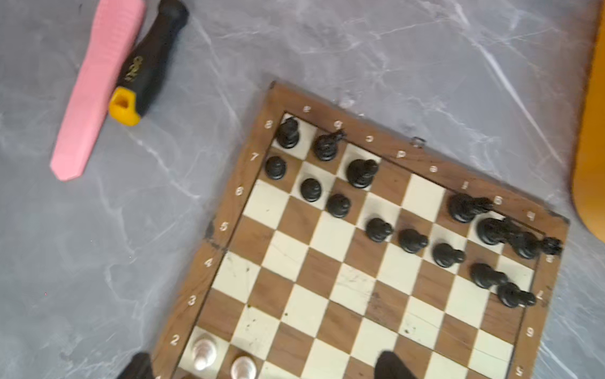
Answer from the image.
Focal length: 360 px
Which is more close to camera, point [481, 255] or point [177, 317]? point [177, 317]
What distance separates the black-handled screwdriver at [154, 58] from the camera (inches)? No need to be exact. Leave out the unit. 10
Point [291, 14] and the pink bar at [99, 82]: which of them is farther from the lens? point [291, 14]
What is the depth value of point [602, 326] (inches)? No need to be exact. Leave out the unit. 12
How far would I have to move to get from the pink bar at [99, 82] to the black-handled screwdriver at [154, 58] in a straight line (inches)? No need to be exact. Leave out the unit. 2
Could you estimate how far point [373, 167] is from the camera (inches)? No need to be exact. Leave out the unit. 9
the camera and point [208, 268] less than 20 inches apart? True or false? true
